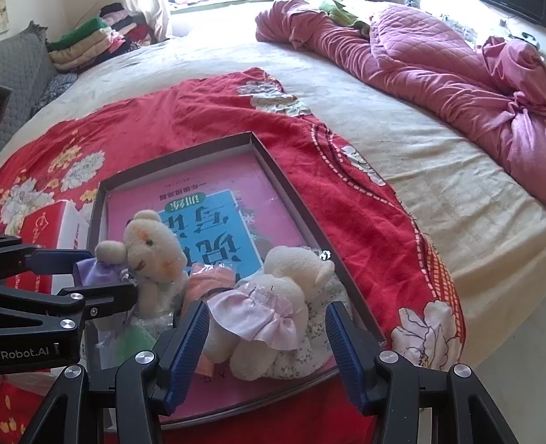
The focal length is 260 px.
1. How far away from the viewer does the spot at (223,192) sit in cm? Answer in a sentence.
The spot at (223,192) sits 30.8 cm from the camera.
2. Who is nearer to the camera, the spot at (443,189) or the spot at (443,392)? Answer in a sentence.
Depth-wise, of the spot at (443,189) and the spot at (443,392), the nearer is the spot at (443,392).
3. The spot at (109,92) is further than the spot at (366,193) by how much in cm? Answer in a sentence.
Behind the spot at (366,193), at a greater camera distance, sits the spot at (109,92), by 40.5 cm.
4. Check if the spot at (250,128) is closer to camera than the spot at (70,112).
Yes
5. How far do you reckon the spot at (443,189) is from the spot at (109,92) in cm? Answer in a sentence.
From the spot at (443,189) to the spot at (109,92) it is 97.9 cm.
